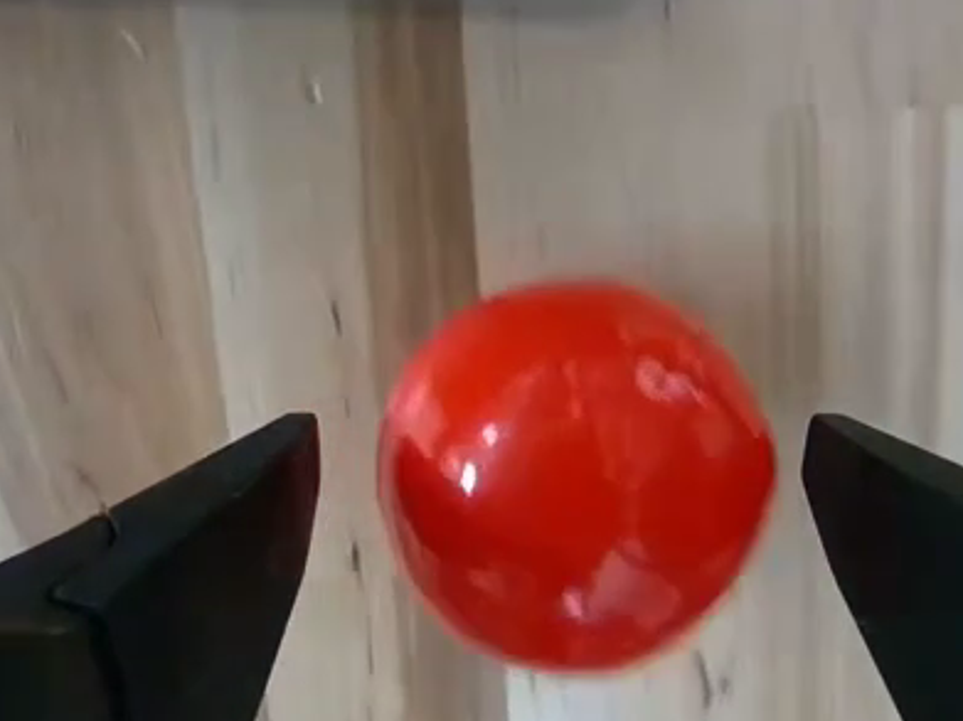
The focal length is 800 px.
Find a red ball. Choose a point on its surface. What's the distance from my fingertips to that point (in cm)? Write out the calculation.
Where the fingertips would meet: at (581, 457), depth ≈ 11.0 cm
Red ball: at (575, 473), depth ≈ 9.5 cm
Forward = object depth - fingertip depth = 9.5 - 11.0 = -1.5 cm
Right of the fingertips ≈ -0.2 cm
Down from the fingertips ≈ 0.0 cm
Straight-line distance = √(forward² + right² + down²) = √((-1.5)² + (-0.2)² + 0.0²) = 1.5 cm
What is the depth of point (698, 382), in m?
0.10
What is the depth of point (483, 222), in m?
0.13
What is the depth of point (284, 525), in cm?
9.1
